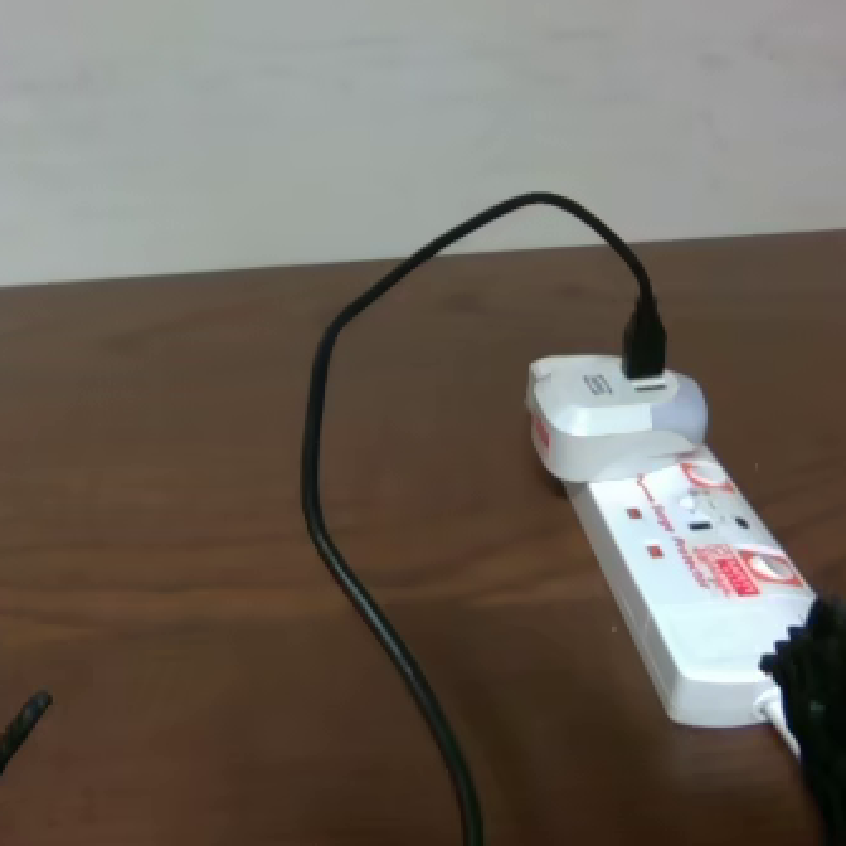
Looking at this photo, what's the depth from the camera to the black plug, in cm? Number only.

34.3

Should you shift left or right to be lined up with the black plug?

right

